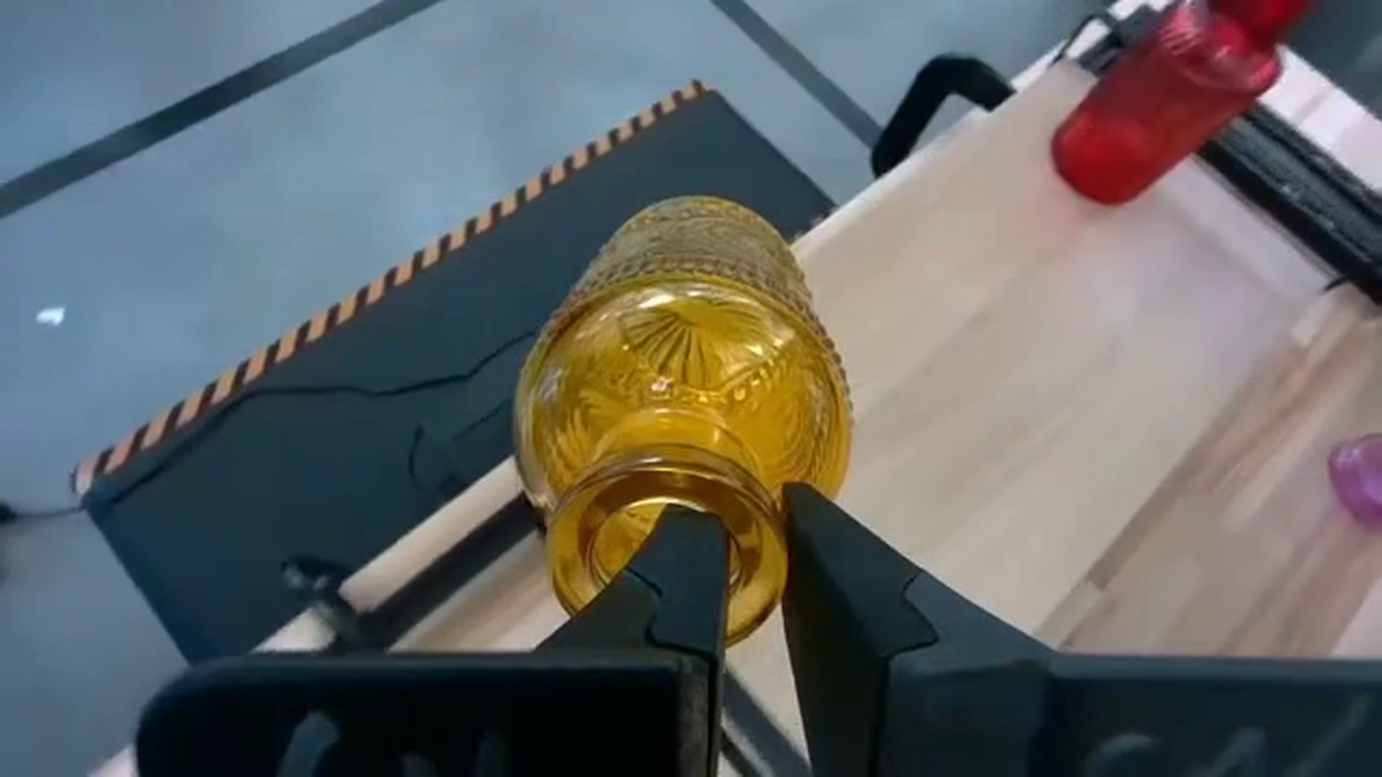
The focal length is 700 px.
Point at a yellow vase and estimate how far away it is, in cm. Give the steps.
Location: (683, 400)
Endpoints: (521, 381), (850, 444)
Size in the image = √((850 − 521)² + (444 − 381)²) = 335 px
Actual size ≈ 6.0 cm
Depth = focal length × actual size / size in the image = 700 × 6.0 / 335 = 12.5 cm
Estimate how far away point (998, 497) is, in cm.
31.9
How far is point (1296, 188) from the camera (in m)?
0.584
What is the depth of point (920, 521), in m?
0.311
